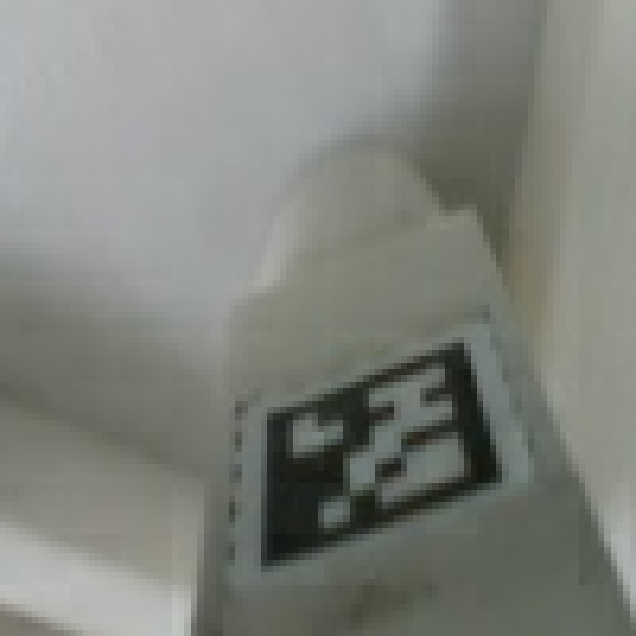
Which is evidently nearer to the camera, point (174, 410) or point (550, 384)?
point (550, 384)

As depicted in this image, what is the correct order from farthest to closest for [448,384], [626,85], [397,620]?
[626,85], [448,384], [397,620]

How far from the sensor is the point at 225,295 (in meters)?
0.154

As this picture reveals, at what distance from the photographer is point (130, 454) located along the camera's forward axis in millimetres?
156

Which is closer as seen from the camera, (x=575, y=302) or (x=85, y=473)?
(x=575, y=302)

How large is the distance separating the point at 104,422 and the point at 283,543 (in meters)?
0.078

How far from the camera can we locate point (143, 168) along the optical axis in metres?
0.151

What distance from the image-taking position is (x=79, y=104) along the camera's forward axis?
0.150 meters

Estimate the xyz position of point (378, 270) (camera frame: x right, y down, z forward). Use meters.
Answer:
(0.007, -0.003, 0.121)

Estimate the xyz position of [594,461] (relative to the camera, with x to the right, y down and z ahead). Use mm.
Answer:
(36, 11, 131)

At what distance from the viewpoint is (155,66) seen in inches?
5.87

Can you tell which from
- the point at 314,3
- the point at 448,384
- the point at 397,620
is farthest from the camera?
the point at 314,3

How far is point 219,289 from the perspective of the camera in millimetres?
154

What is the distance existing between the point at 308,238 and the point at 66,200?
3.7cm

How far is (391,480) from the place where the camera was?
0.088m

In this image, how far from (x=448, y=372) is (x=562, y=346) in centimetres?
3.4

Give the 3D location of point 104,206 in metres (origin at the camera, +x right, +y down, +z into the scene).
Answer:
(-0.032, -0.009, 0.152)

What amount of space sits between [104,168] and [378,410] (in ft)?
0.223

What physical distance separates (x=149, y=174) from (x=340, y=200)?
2.9 centimetres

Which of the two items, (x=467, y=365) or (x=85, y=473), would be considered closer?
(x=467, y=365)

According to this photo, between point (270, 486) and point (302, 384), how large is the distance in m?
0.014

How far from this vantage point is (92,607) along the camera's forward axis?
133mm

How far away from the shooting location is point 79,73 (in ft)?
0.489
